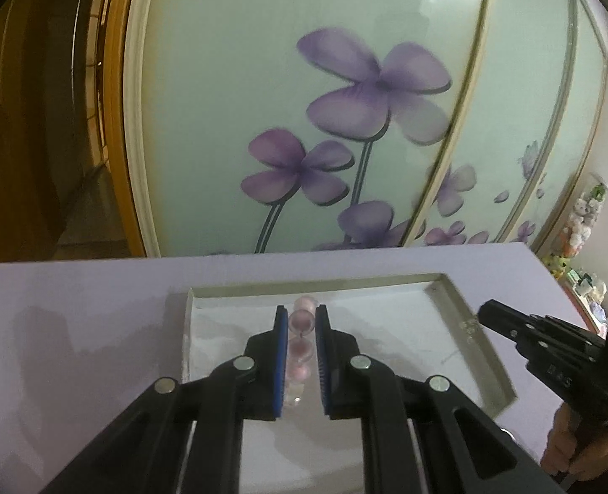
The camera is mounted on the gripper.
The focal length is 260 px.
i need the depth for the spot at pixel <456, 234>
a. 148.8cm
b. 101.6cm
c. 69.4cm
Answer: b. 101.6cm
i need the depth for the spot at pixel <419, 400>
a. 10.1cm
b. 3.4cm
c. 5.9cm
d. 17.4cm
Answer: c. 5.9cm
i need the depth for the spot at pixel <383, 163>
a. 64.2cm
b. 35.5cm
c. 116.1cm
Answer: a. 64.2cm
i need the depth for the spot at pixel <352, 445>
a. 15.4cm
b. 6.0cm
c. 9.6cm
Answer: a. 15.4cm
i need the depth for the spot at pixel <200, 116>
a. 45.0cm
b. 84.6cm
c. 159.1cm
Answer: a. 45.0cm
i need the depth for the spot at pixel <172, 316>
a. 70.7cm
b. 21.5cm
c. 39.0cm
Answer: b. 21.5cm
